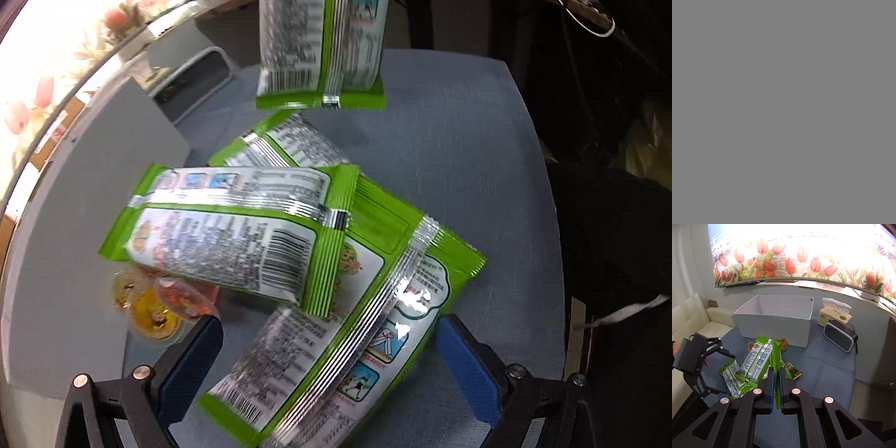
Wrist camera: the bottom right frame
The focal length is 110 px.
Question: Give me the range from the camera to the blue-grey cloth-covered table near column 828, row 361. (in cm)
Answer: 32.4

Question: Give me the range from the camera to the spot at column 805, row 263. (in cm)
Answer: 47.6

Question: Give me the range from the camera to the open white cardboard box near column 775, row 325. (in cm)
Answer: 35.6

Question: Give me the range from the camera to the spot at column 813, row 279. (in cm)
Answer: 51.9

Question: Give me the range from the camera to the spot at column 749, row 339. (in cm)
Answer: 43.1

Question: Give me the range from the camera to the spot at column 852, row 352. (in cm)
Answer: 34.5

